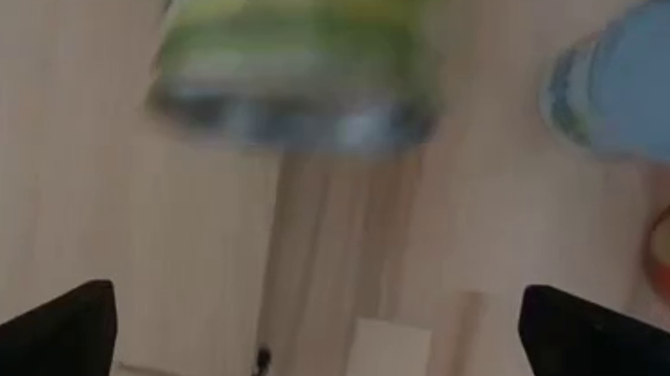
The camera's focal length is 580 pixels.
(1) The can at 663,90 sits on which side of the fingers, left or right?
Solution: right
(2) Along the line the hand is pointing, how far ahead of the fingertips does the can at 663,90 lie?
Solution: about 11.6 cm
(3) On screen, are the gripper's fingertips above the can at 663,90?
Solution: no
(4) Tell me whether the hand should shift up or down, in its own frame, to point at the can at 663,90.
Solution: up
